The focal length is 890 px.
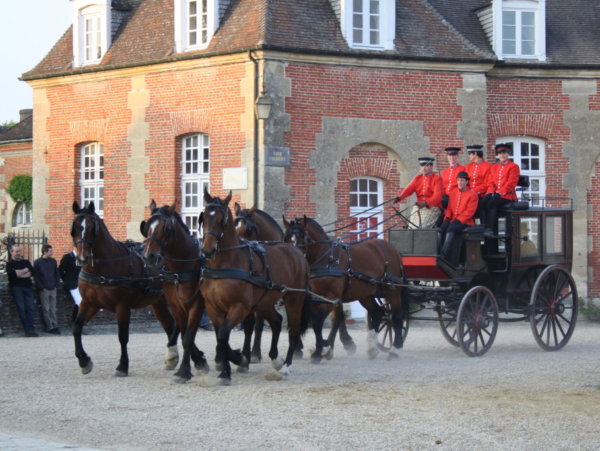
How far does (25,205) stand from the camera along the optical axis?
29644mm

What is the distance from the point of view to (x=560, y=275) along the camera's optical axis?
516 inches

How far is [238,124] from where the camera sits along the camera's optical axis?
18113 mm

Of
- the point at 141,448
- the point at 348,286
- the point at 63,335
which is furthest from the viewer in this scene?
the point at 63,335

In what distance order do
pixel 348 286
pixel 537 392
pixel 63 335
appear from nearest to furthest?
1. pixel 537 392
2. pixel 348 286
3. pixel 63 335

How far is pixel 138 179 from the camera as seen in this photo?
64.1 feet

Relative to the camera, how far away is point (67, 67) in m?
20.8

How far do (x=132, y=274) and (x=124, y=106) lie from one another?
33.0 feet

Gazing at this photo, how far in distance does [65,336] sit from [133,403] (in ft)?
25.1

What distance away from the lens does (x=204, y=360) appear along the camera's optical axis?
10.5 metres

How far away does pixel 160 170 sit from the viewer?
19309mm

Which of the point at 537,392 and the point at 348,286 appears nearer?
the point at 537,392

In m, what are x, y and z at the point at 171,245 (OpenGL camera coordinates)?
(-1.41, -0.22, -9.76)

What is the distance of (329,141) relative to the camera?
18.3 m

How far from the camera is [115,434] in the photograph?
7.13 meters

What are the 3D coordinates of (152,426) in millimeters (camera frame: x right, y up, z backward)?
(-1226, -1667, -7385)

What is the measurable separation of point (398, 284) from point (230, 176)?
6835mm

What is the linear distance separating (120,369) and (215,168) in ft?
28.4

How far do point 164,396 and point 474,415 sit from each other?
311 centimetres

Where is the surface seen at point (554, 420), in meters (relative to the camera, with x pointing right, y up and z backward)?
(2.10, -1.61, -7.32)

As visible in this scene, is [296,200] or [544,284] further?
[296,200]

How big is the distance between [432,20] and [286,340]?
878 cm

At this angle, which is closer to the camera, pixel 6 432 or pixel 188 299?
pixel 6 432
